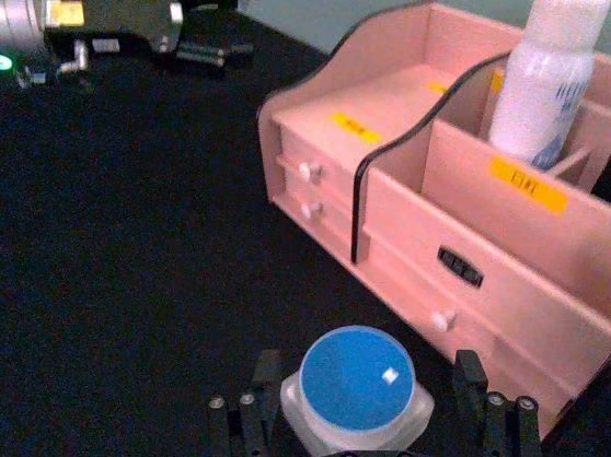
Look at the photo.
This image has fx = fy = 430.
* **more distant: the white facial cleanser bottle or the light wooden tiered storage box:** light wooden tiered storage box
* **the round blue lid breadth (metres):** 0.05
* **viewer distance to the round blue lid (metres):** 0.20
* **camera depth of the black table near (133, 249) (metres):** 0.34
